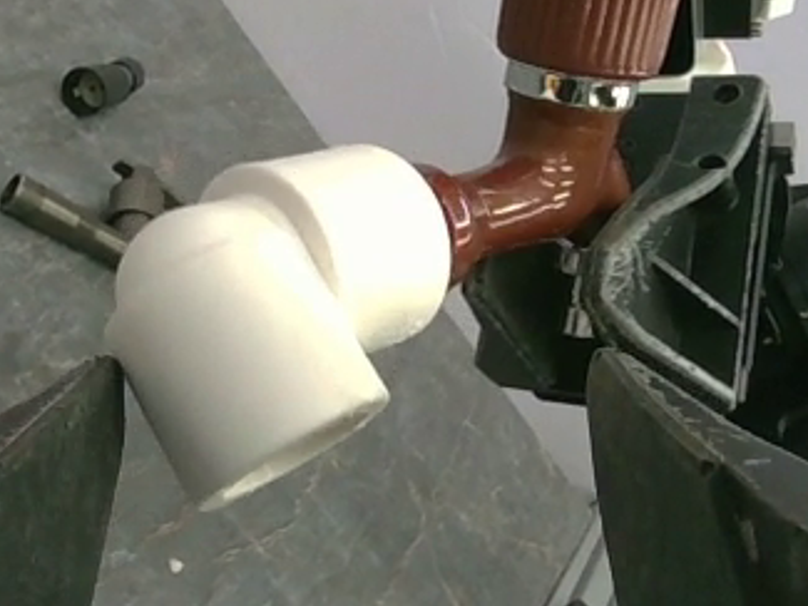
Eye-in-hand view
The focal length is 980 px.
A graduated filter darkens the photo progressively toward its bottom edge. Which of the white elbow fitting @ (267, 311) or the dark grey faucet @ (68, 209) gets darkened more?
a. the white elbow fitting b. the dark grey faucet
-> a. the white elbow fitting
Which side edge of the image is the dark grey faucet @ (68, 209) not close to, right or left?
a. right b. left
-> a. right
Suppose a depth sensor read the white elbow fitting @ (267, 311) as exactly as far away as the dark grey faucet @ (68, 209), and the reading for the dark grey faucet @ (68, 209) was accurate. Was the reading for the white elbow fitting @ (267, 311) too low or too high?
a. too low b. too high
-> b. too high
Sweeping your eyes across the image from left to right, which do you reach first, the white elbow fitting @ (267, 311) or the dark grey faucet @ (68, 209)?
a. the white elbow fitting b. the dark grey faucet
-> b. the dark grey faucet
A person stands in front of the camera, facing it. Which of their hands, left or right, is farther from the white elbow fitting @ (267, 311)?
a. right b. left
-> b. left
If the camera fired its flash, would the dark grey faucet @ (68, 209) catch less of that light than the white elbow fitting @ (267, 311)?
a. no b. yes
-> b. yes
